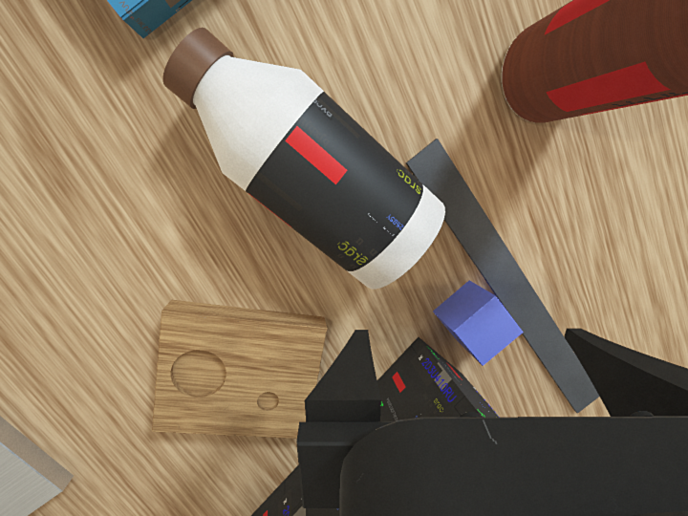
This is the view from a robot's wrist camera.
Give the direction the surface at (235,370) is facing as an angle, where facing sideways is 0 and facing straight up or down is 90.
roughly 90 degrees
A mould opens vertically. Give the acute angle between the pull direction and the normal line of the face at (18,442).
roughly 90 degrees
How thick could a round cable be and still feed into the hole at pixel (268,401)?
roughly 1.3 cm
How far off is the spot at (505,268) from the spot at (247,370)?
roughly 17.0 cm
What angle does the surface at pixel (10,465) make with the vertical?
roughly 90 degrees
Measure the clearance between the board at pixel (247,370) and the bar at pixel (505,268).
roughly 9.5 cm
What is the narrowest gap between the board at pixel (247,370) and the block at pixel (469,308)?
roughly 7.0 cm
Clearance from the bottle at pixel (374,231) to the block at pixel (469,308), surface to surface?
roughly 5.7 cm
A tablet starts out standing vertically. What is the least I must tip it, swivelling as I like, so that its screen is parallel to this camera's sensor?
roughly 74 degrees
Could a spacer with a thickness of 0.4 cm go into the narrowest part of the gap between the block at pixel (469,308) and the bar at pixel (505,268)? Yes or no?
yes
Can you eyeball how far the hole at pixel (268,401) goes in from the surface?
roughly 0.3 cm
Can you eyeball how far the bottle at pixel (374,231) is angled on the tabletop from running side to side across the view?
roughly 40 degrees
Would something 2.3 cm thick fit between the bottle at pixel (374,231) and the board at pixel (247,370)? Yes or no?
yes
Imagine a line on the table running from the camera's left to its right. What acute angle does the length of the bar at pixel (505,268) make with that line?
roughly 52 degrees
